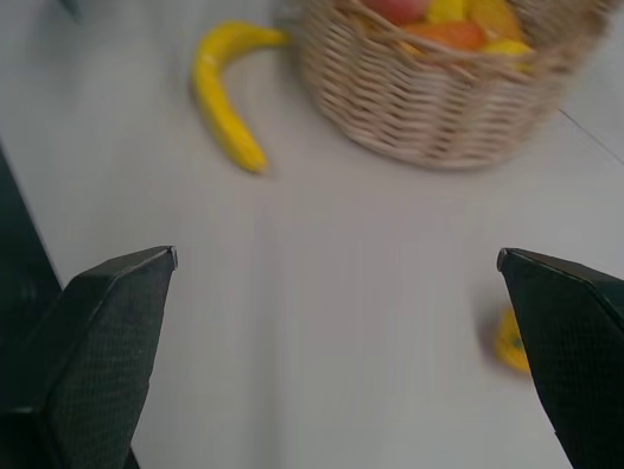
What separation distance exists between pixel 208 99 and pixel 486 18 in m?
0.23

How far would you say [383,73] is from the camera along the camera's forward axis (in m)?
0.28

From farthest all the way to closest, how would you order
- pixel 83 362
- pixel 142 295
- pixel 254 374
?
pixel 254 374, pixel 142 295, pixel 83 362

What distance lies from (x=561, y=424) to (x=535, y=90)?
0.25 metres

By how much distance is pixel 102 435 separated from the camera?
6.6cm

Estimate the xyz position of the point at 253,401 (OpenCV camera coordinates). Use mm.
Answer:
(-31, 90, 251)

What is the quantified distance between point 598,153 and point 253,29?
0.949 feet

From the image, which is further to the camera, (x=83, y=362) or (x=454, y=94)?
(x=454, y=94)

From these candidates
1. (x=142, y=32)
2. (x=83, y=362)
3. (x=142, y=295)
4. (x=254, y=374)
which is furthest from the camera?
(x=142, y=32)

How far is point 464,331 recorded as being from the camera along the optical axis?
0.919ft

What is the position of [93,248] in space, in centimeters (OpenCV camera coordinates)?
(-13.5, 0.9, 28.6)

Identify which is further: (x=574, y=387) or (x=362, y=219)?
(x=362, y=219)

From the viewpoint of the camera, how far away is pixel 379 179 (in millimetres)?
328

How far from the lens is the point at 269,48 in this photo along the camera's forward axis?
14.95 inches

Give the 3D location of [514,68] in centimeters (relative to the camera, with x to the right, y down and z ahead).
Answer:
(11.2, -9.2, 25.8)

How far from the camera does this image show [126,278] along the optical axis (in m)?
0.07

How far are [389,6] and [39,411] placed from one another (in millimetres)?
328

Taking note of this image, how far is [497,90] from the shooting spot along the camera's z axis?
27.0 cm

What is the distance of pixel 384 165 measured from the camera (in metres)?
0.34

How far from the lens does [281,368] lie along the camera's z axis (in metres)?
0.26

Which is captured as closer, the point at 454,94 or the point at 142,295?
the point at 142,295

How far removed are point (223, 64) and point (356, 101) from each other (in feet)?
0.41
